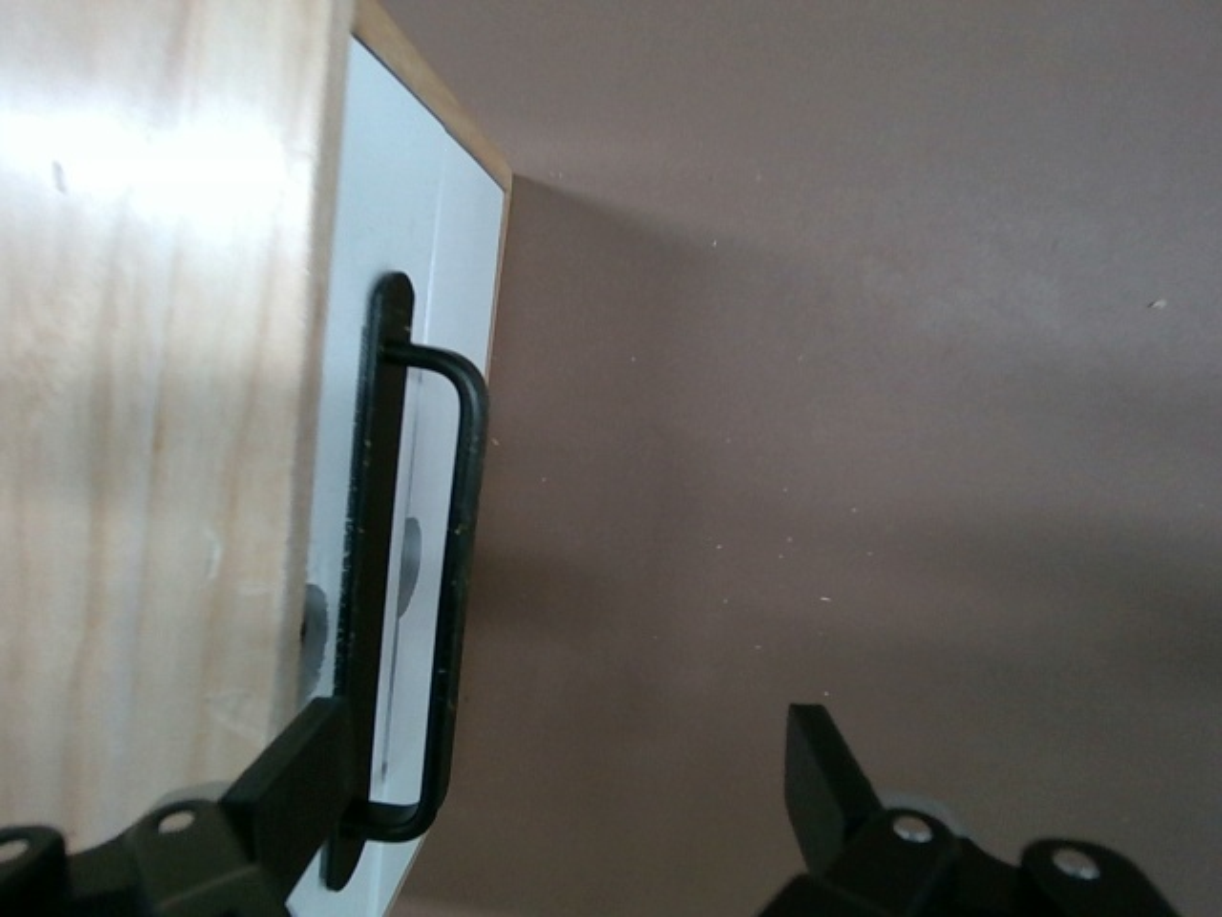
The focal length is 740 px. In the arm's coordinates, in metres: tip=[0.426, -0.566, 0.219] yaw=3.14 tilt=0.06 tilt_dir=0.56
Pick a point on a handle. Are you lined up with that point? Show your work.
Handle: pixel (371, 820)
Where the gripper would land: (621, 531)
Offset right in the picture ≈ -0.069 m
Offset up in the picture ≈ -0.051 m
Picture right, in the arm's axes = (cos(yaw), sin(yaw)) = (cos(3.14), sin(3.14)) = (-1.000, 0.002)
Picture up, in the arm's axes = (-sin(yaw), cos(yaw)) = (-0.002, -1.000)
Move = offset right × picture right + offset up × picture up = -0.069 × (-1.000, 0.002) + (-0.051) × (-0.002, -1.000) = (0.069, 0.051) m
New position = tip + move = (0.426, -0.566) + (0.069, 0.051) = (0.495, -0.515) m
Length of the move = √(0.069² + 0.051²) = 0.086 m
Lined up (within 0.02 m)? 0.086 ≥ 0.02, so no
